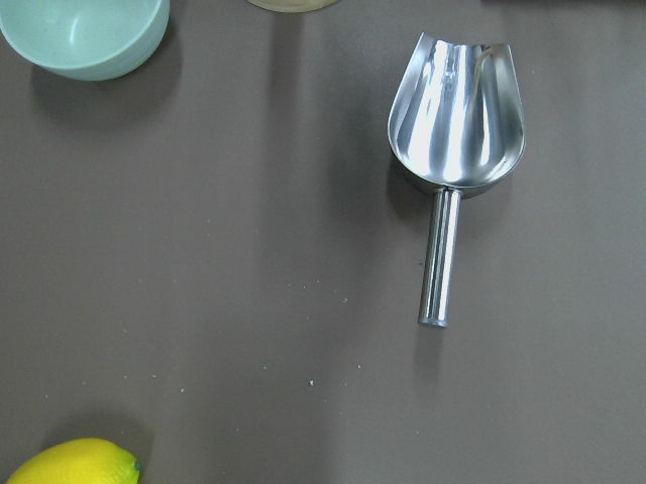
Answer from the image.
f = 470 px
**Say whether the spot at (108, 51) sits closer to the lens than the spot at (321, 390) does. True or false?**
False

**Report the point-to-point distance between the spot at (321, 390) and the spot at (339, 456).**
Roughly 1.9 inches.

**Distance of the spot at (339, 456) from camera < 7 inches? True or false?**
False

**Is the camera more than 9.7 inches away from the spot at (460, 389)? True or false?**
True

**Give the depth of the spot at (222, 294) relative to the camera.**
It's 14.3 inches away.

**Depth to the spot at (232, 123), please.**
Depth: 15.4 inches.

